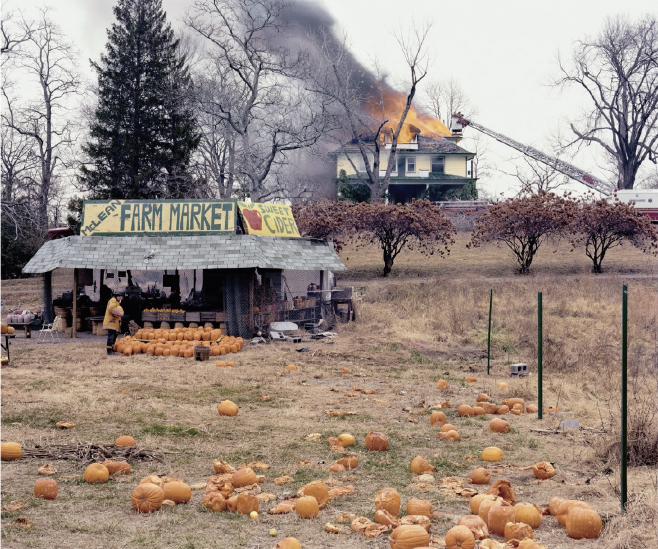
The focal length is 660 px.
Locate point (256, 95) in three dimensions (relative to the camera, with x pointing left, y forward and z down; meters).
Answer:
(4.14, 38.16, -10.24)

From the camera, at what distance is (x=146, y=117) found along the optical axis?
40250mm

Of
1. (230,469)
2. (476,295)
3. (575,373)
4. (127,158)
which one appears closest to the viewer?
(230,469)

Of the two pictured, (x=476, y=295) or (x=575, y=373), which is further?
(x=476, y=295)

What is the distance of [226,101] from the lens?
36.5 m

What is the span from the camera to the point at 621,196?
134 feet

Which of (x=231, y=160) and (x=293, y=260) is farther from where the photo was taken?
(x=231, y=160)

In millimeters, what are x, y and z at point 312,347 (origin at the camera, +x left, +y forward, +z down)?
(460, 18828, 2070)

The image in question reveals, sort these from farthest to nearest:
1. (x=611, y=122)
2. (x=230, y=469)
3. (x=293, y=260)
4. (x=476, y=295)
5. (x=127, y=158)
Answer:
(x=611, y=122) → (x=127, y=158) → (x=476, y=295) → (x=293, y=260) → (x=230, y=469)

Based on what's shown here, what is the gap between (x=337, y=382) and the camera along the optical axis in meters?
13.9

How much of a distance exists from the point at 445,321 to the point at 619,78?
3355cm

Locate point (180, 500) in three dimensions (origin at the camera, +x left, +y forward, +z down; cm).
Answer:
(145, 648, 221)

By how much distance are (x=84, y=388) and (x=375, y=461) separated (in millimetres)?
6822

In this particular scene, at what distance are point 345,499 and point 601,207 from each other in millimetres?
28515

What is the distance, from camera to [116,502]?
6.53m

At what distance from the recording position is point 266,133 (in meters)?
38.0

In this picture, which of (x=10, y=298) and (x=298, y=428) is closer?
(x=298, y=428)

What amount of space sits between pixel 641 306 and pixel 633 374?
8.58 metres

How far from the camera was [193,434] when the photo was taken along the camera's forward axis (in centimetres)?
930

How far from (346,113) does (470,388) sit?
3213cm

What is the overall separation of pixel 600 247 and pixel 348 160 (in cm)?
2084

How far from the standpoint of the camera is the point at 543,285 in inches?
1077

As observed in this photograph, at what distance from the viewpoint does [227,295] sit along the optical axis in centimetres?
2022
